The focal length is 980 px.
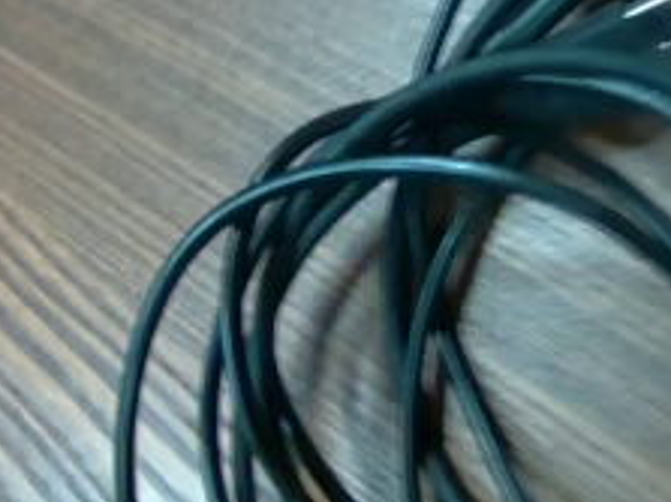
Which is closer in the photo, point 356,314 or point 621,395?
point 621,395

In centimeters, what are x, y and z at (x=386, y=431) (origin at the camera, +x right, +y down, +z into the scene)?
(1.0, 3.2, 17.1)

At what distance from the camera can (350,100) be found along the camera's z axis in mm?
190

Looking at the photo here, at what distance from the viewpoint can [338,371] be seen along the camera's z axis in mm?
179

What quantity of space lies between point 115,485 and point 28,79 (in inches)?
3.85

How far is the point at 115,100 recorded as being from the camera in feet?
0.731

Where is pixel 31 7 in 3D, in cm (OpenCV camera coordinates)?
(-6.9, -5.7, 24.4)

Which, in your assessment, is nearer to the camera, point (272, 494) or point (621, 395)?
point (621, 395)

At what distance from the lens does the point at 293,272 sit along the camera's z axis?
17.8cm

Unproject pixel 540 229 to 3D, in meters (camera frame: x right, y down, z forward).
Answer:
(0.035, -0.004, 0.163)

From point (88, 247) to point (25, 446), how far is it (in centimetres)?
4.3

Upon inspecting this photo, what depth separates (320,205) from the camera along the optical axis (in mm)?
173

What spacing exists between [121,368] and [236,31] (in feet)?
0.239

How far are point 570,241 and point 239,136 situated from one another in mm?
75

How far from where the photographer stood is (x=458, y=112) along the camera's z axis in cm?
15.9

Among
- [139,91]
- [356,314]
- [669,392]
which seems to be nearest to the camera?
[669,392]

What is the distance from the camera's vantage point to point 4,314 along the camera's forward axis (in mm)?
227

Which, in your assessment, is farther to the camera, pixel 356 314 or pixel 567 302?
pixel 356 314

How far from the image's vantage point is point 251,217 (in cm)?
16.9

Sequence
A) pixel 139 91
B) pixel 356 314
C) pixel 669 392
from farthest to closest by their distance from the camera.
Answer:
pixel 139 91, pixel 356 314, pixel 669 392

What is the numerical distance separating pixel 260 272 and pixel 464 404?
0.049 meters

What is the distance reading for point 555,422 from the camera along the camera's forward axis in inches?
6.10

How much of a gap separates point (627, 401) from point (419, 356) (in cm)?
3.6
